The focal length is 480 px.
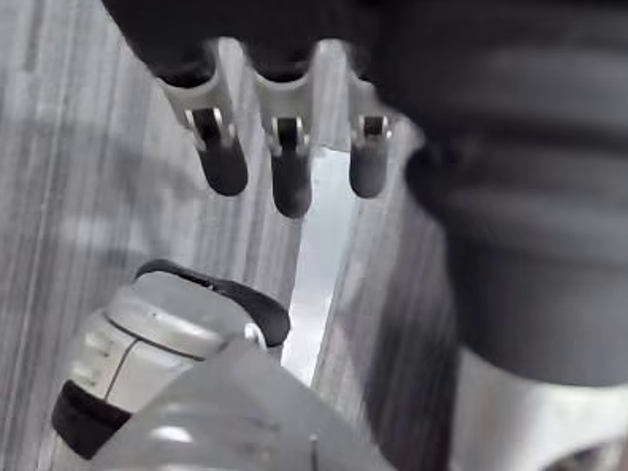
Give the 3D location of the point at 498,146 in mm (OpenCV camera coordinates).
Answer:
(20, -10, 53)

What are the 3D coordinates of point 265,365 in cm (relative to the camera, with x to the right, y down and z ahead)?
(-1.5, 4.2, 15.2)

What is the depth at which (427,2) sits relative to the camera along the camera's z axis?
0.053m

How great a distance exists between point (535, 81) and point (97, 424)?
0.261m

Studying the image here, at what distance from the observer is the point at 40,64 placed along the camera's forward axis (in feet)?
1.865

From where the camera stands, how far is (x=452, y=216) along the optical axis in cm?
5.8

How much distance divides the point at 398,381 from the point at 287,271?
214 mm

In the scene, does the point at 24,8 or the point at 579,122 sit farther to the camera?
the point at 24,8

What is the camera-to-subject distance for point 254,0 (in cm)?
8.0

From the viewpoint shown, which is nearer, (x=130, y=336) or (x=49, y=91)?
(x=130, y=336)

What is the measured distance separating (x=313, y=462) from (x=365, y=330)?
539 millimetres

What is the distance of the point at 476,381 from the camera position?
0.065 meters

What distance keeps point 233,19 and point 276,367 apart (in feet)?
0.344

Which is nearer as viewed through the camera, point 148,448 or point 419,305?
point 148,448

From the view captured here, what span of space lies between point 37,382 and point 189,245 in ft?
0.757

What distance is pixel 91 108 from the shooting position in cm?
57.7

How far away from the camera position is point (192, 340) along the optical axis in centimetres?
24.1

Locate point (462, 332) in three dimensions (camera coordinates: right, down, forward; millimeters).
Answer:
(21, 14, 65)

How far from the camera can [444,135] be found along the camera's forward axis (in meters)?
0.057

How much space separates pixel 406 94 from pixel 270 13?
36 mm

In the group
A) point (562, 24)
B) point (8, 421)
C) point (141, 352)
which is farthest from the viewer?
point (8, 421)

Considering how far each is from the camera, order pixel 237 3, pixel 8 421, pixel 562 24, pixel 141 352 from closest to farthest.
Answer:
pixel 562 24 < pixel 237 3 < pixel 141 352 < pixel 8 421

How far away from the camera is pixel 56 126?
1.864 ft
